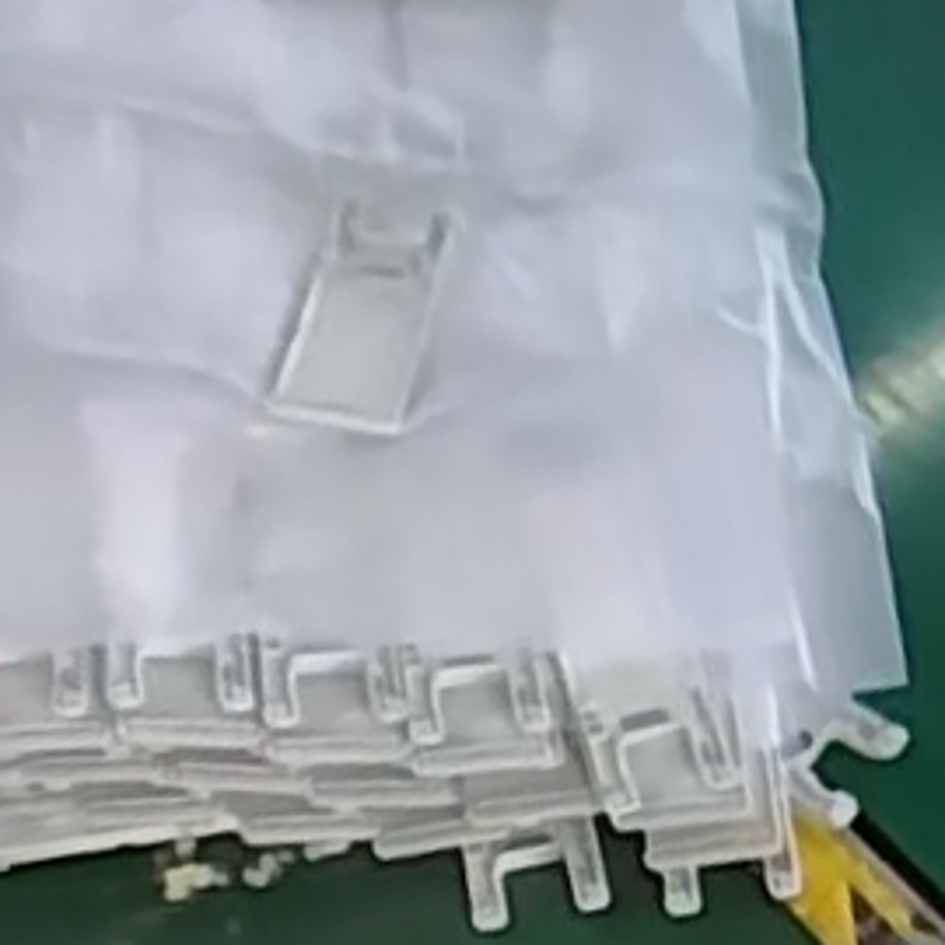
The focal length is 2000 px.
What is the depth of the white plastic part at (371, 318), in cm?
60.8
